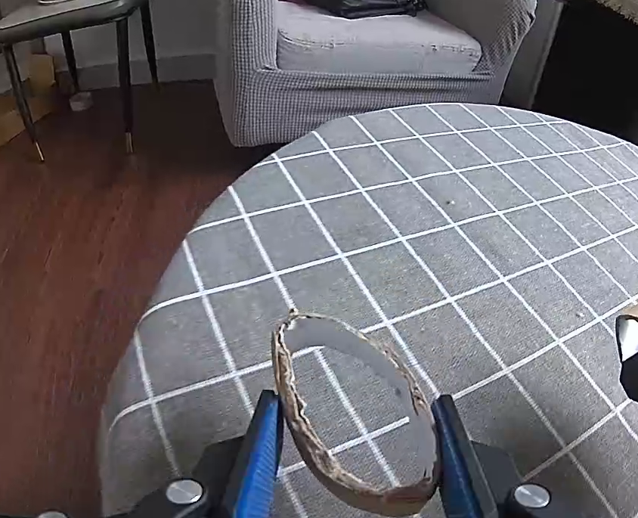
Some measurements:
As the crow flies, the grey armchair at (372, 45) to pixel (457, 24) is 30 centimetres.
Along the optical axis, pixel (42, 457) lies beyond pixel (270, 404) by 49 centimetres.
Measured from the camera, the grey armchair at (372, 45) is 90 centimetres away.
Between pixel (615, 121) and pixel (233, 126), the lens is nearest to pixel (233, 126).
Along the optical axis, pixel (85, 120) lies beyond pixel (48, 370) by 62 centimetres.
The camera is separated from pixel (457, 24) by 102 centimetres.
